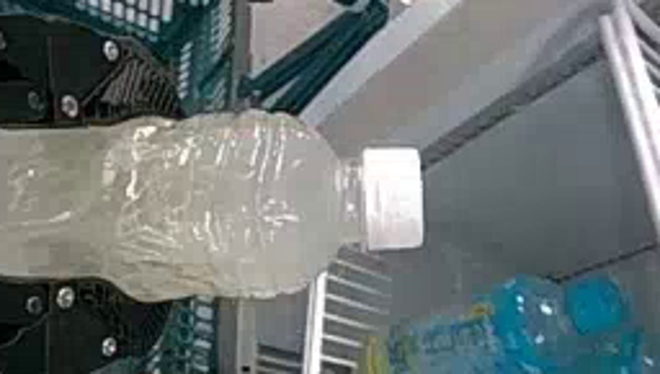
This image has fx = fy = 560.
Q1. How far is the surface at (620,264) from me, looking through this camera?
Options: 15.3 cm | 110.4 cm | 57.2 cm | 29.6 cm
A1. 57.2 cm

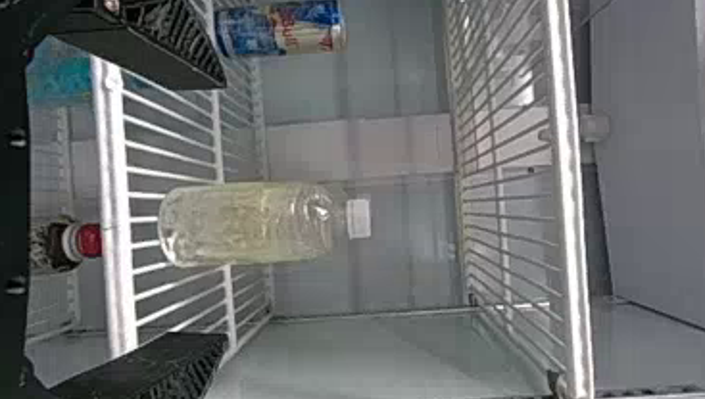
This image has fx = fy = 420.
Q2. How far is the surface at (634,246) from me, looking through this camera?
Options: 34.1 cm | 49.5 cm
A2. 49.5 cm

